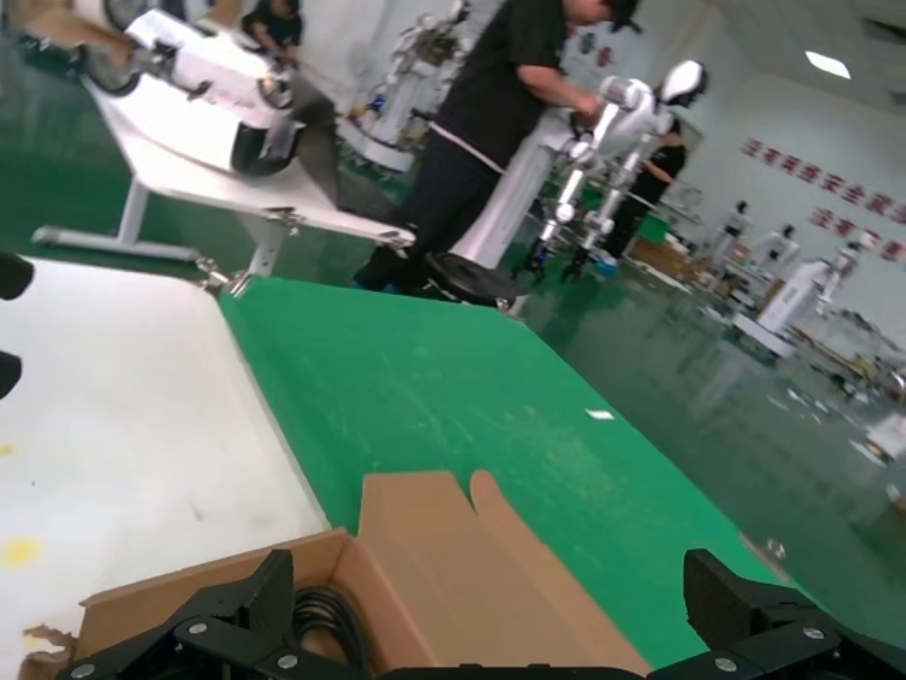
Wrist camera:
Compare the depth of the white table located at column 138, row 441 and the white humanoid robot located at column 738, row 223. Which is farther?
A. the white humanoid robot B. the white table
A
